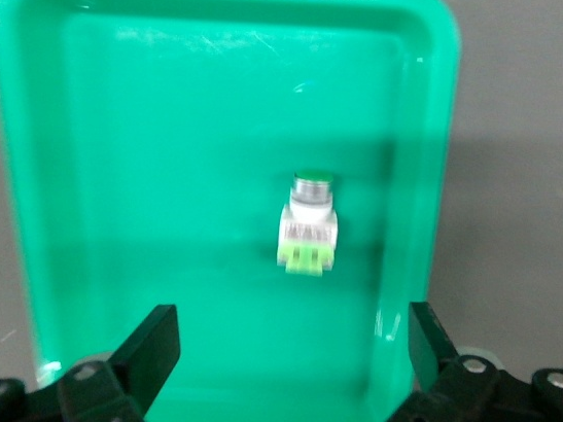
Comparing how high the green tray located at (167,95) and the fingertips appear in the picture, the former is higher.
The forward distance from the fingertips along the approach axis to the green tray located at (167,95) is 10.3 cm.
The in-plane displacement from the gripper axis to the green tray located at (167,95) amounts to 8.9 cm left and 10.8 cm up.
